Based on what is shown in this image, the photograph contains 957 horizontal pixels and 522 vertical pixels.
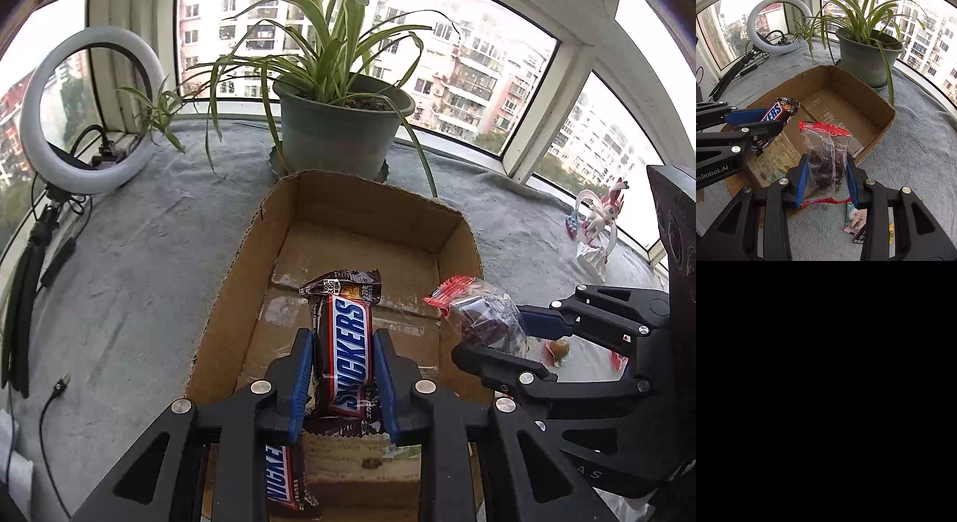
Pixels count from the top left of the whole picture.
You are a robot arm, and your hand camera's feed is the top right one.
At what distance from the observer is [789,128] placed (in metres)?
0.223

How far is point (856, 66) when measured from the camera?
0.226 metres

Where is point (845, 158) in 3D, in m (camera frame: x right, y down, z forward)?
(0.016, 0.024, 0.101)

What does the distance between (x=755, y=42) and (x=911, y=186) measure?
1.829 ft

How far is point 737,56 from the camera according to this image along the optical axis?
33.9 cm

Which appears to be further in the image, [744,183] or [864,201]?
[744,183]

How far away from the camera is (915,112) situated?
241 millimetres

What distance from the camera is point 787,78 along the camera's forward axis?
0.296 metres

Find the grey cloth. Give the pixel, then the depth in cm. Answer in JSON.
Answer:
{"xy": [925, 144], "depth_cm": 20.1}

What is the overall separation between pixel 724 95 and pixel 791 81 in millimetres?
277

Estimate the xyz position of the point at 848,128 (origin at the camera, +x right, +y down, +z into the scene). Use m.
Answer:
(0.039, -0.004, 0.218)

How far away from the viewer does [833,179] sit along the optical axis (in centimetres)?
9.2

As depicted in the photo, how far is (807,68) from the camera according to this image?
0.315 m

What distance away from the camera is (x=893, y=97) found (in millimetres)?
184

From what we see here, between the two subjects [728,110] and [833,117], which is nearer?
[728,110]

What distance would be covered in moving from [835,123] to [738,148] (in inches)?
6.81

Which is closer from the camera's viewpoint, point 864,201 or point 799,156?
point 864,201

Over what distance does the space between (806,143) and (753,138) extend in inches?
1.96
